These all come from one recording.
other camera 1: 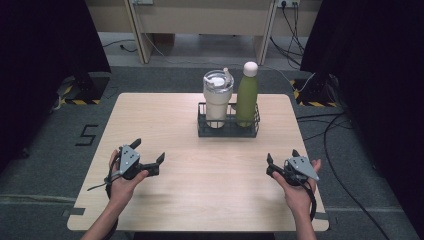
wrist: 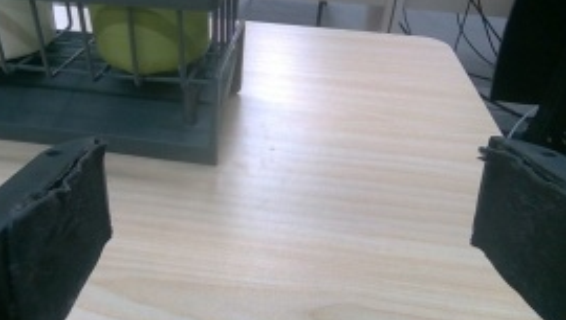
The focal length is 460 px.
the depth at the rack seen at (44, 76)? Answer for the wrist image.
288 mm
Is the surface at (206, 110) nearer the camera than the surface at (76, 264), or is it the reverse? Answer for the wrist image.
the surface at (76, 264)
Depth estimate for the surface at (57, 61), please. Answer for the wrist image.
292 mm
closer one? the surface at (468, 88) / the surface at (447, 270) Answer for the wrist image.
the surface at (447, 270)
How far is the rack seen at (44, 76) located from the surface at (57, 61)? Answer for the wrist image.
13 mm
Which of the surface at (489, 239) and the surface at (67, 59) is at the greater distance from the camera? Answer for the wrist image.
the surface at (67, 59)
